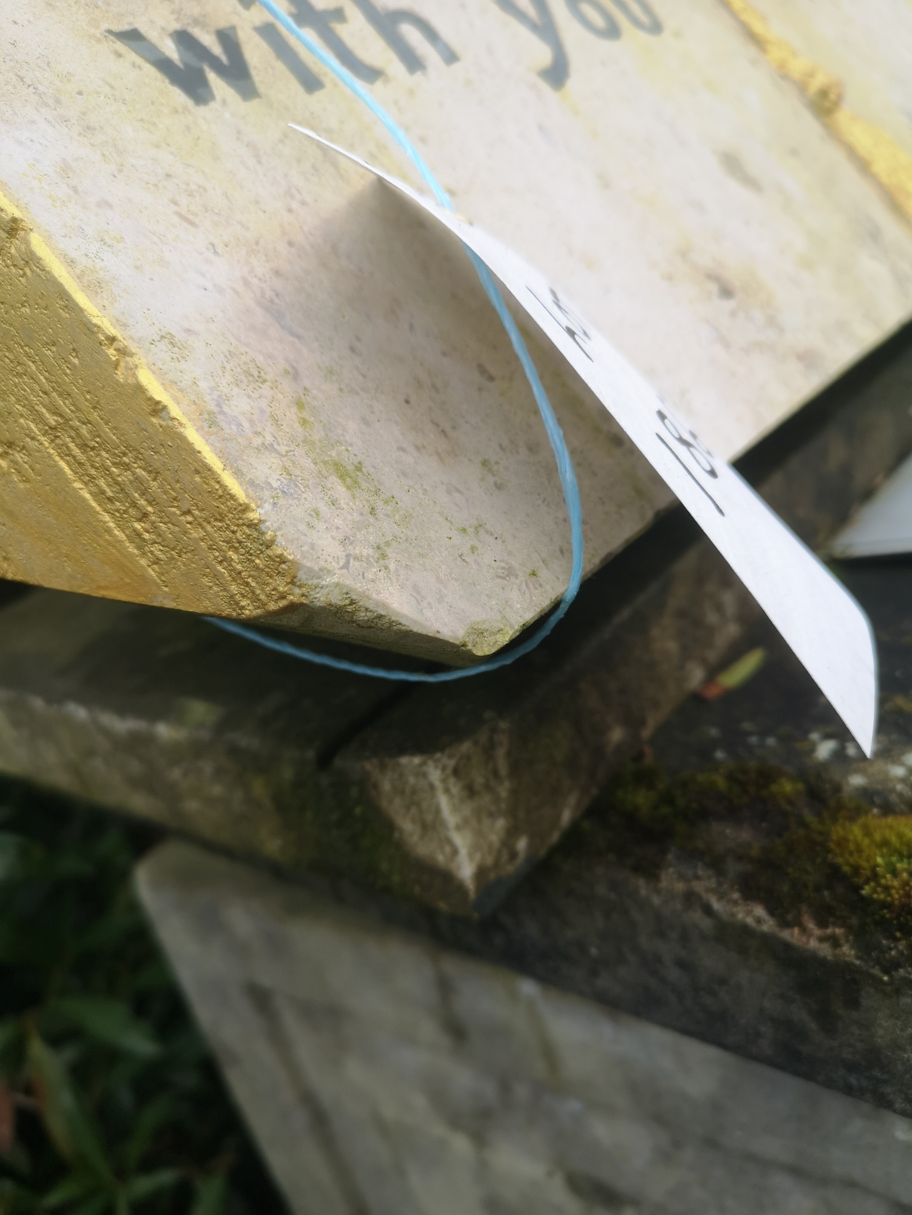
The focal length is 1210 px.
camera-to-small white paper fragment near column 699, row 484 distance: 135 mm.
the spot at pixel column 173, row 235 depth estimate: 131 mm.
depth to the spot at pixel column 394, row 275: 146 mm.
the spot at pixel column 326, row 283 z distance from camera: 140 mm.
